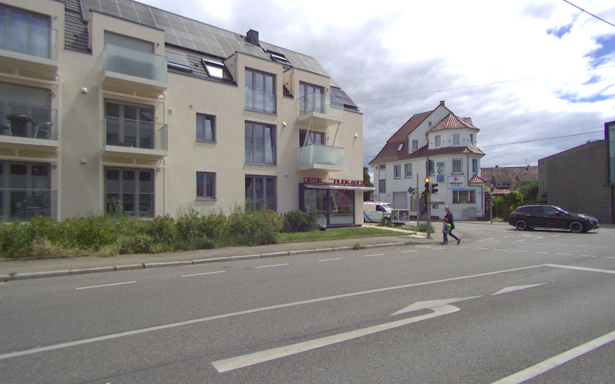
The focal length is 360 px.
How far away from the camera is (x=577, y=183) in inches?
1559

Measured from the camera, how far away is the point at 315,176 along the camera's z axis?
844 inches

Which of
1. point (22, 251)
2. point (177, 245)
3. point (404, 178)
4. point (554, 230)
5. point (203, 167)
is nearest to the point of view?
point (22, 251)

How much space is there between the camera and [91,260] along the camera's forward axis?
29.6 feet

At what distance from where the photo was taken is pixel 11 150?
12.7 meters

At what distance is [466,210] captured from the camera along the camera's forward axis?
40.5 metres

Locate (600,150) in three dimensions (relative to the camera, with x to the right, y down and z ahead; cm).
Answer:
(2975, -405, 3742)

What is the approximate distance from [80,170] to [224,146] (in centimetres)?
645

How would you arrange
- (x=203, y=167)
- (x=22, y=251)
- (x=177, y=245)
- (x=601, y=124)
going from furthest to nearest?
(x=601, y=124) > (x=203, y=167) > (x=177, y=245) > (x=22, y=251)

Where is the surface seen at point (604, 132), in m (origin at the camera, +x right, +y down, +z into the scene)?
(29.45, -5.69, 36.57)

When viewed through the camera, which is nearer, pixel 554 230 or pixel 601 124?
pixel 554 230

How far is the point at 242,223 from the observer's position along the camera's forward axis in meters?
13.7

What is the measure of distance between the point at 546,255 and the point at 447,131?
32846 millimetres

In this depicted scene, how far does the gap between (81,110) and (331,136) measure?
13522 mm

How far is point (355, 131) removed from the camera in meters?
23.9

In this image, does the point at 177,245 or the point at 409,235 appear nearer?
the point at 177,245

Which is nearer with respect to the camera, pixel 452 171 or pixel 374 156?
pixel 452 171

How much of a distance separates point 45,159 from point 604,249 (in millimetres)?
21020

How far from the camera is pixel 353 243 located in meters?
14.1

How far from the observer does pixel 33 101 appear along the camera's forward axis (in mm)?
13283

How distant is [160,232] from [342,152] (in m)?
14.0

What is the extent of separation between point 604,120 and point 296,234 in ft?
123

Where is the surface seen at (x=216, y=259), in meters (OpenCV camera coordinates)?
(-2.70, 1.92, 10.42)
